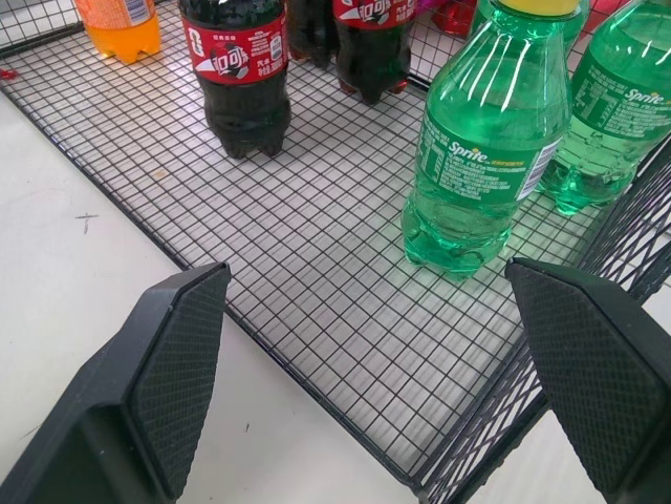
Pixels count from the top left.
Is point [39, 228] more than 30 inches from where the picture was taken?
No
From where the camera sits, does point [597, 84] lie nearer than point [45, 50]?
Yes
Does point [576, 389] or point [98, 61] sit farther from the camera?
Point [98, 61]
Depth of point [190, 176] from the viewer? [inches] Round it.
About 12 inches
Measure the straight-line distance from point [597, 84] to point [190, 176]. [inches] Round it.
About 10 inches
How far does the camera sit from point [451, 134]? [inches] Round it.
About 7 inches
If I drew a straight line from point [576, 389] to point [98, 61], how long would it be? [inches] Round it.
About 18 inches
